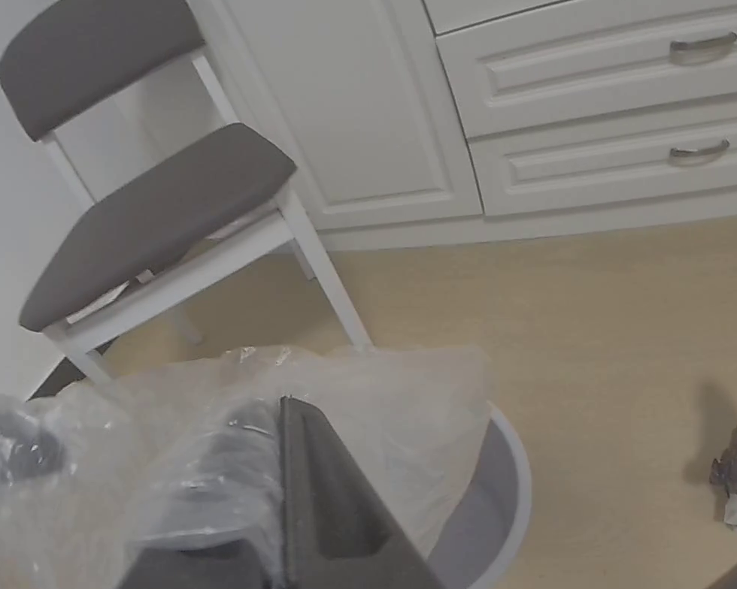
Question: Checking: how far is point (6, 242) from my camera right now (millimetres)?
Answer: ~709 millimetres

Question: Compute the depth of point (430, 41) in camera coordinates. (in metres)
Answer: ~0.538 metres

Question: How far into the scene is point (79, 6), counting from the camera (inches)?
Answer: ~16.7 inches

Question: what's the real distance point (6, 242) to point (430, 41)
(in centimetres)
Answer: ~107.2 centimetres

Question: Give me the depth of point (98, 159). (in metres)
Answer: ~0.929 metres

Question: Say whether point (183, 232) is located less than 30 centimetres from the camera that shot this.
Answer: no

